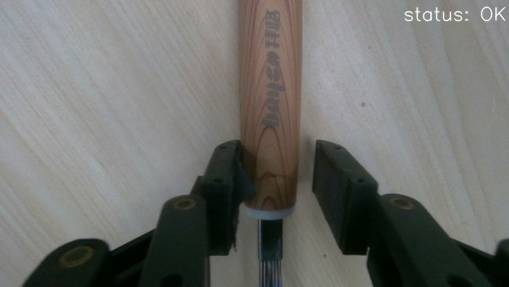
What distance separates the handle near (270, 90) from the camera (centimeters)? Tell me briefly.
Looks like 8.4 cm.
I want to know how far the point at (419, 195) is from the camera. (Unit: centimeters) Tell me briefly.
It's 12.0 cm away.
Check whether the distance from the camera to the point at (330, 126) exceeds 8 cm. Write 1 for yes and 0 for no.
1
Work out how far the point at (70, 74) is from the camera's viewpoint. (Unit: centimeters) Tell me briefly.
About 11.0 cm from the camera.
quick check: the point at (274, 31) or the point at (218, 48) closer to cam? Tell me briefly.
The point at (274, 31), I think.
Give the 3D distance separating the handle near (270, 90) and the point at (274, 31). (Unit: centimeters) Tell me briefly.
approx 1.8 cm
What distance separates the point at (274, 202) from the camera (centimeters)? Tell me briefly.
About 9.2 cm.
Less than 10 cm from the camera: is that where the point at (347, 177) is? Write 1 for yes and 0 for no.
1
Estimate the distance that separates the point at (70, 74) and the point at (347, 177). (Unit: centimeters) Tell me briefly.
I'd say 11.8 cm.
